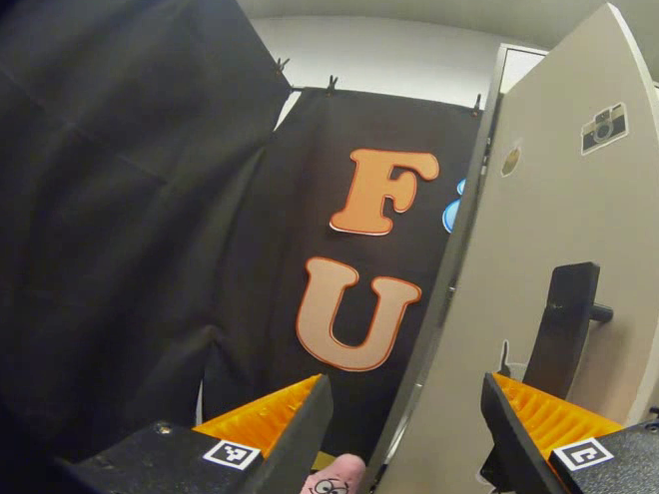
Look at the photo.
camera distance: the point at column 472, row 79 less than the point at column 262, row 124? -> nope
Work out how far the point at column 381, row 249 is from the camera's viewpoint. [cm] -> 83.1 cm
What's the z-distance of the point at column 224, row 54 from the camera? [cm] -> 69.1 cm
If I drew a straight line from the point at column 262, row 124 to the point at column 381, row 249, how long would it be? [cm] -> 59.7 cm
What's the depth of the point at column 236, row 140 in this frame? [cm] -> 86.1 cm
